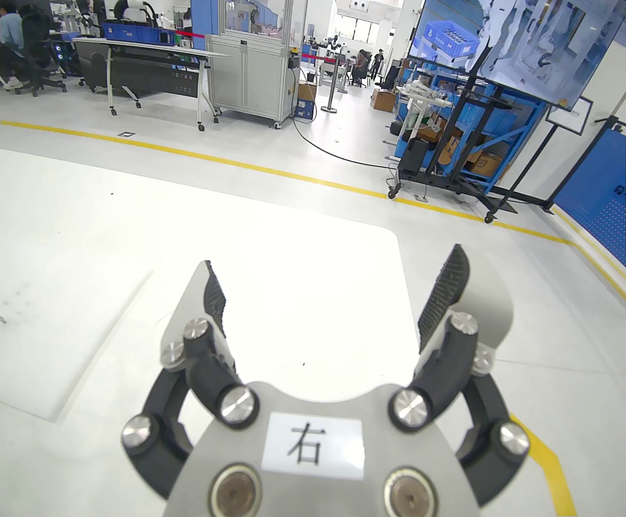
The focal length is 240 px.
How far away does the spot at (567, 276) sit from the point where this was shot? Round it.
1.7 metres
Based on this photo, what's the distance between the spot at (161, 140) and the spot at (208, 63)? Round it.
1.2 metres
Is it more than 1.6 metres from the camera to the spot at (490, 158)? Reply YES or NO.
YES
